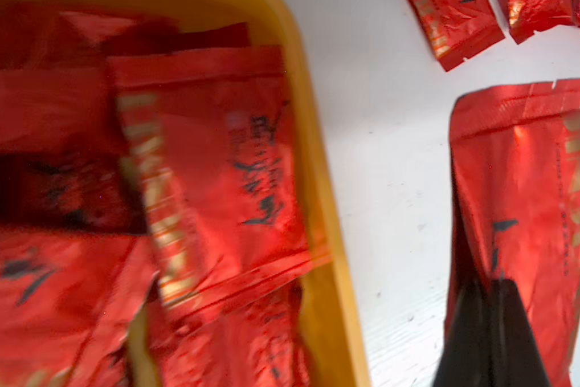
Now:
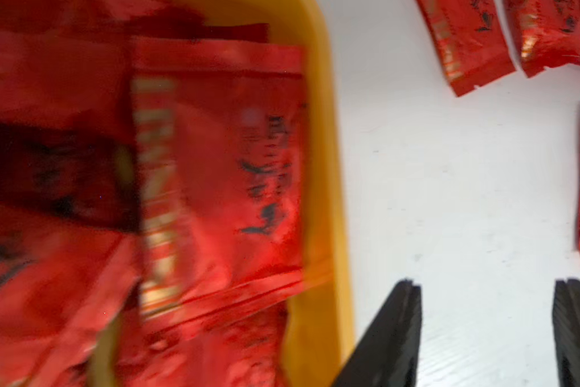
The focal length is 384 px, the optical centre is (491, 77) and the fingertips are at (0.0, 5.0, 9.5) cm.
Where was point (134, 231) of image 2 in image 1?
[145, 233]
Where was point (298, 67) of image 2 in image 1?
[276, 66]
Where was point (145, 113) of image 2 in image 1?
[134, 128]
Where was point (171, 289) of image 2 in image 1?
[187, 281]
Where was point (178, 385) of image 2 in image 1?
[206, 360]
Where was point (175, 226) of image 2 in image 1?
[181, 226]
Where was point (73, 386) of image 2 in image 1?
[114, 369]
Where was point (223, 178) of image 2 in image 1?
[219, 178]
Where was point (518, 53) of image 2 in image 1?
[506, 20]
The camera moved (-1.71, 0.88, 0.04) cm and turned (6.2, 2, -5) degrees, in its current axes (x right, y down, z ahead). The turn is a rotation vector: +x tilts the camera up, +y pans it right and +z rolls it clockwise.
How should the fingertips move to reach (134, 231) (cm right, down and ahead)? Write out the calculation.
Match in image 1: (145, 233)
Lens distortion: small
With the camera's turn undone = (145, 233) rotated by (-6.2, -2, 5) degrees = (87, 255)
Disparity in x = 87 - 134 = -47 px
Pixels from centre = 87 - 491 = -404 px
Depth = (focal length × move right - pixels from centre × move ahead) / disparity = (384 × (-1.71) - (-404) × 0.04) / (-47) = (-656.64 - (-16.16)) / (-47) = -640.48 / (-47) = 13.6 cm
Right of the camera ≈ -12.7 cm
Down from the camera ≈ 5.1 cm
Offset = (right, down, depth) - fingertips = (-12.7, 5.1, 13.6) - (0.0, 5.0, 9.5) = (-12.7, 0.1, 4.1) cm
Between the fingers? no
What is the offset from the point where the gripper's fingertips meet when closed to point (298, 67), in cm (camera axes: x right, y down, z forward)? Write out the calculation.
Match in image 1: (276, 66)
Lens distortion: small
With the camera's turn undone = (276, 66) rotated by (-6.2, -2, 5) degrees = (258, 88)
Disparity in x = 258 - 298 = -40 px
Pixels from centre = 258 - 491 = -233 px
Depth = (focal length × move right - pixels from centre × move ahead) / disparity = (384 × (-1.71) - (-233) × 0.04) / (-40) = (-656.64 - (-9.32)) / (-40) = -647.32 / (-40) = 16.2 cm
Right of the camera = (x - centre x) × depth / focal length = (298 - 491) × 16.2 / 384 = -8.1 cm
Down from the camera = (y - centre y) × depth / focal length = (67 - 77) × 16.2 / 384 = -0.4 cm
Offset = (right, down, depth) - fingertips = (-8.1, -0.4, 16.2) - (0.0, 5.0, 9.5) = (-8.1, -5.4, 6.7) cm
Between the fingers? no
